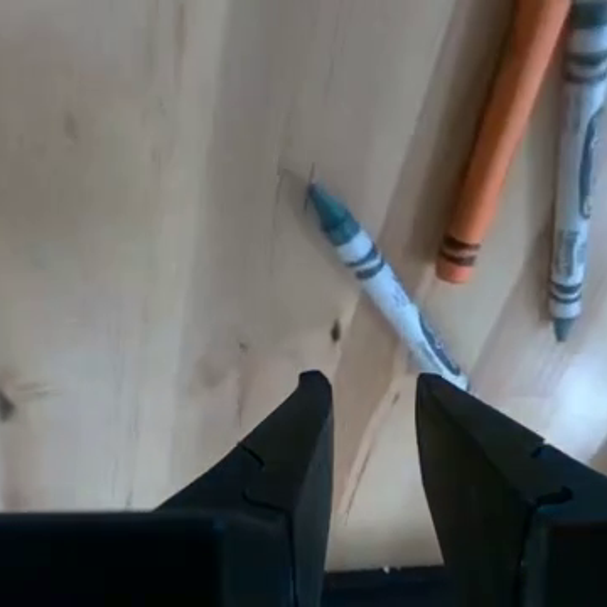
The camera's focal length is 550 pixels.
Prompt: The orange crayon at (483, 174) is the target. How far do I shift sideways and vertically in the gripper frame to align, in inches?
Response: right 1.0in, then up 1.5in

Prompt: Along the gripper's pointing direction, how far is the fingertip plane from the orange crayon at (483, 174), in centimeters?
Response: 3.3cm

